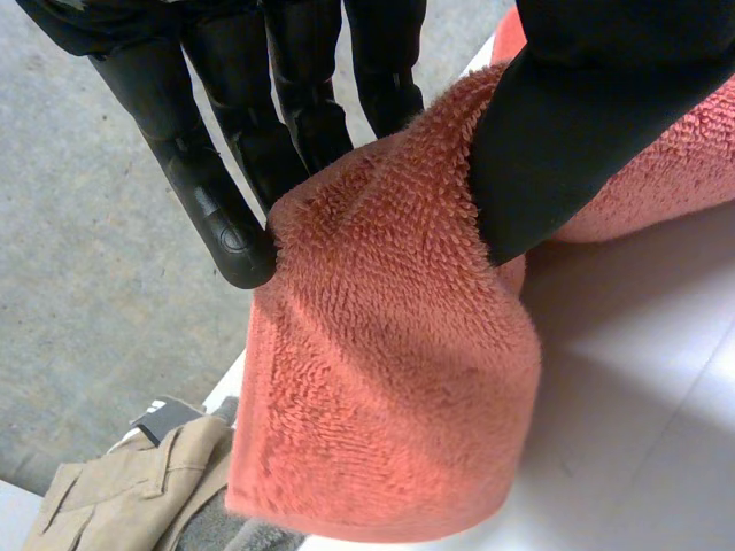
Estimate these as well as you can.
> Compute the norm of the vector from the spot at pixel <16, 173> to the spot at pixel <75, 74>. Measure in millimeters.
~136 mm
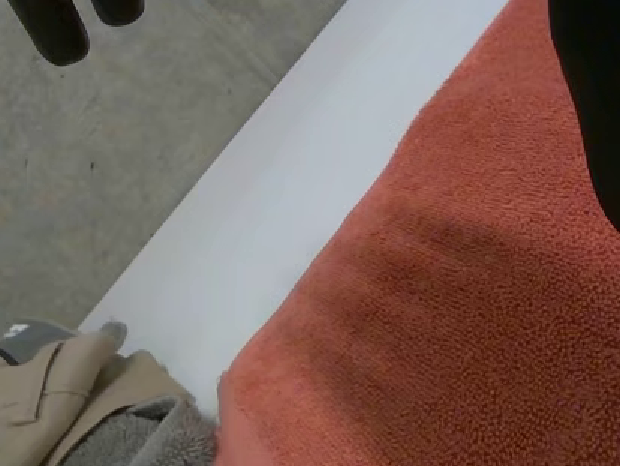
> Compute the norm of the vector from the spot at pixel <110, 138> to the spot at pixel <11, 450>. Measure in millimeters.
~393 mm
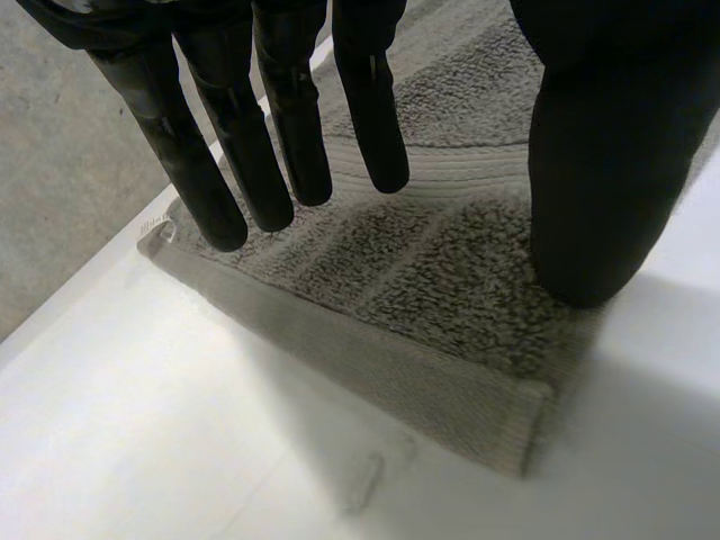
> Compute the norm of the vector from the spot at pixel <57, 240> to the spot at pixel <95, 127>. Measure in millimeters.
~147 mm
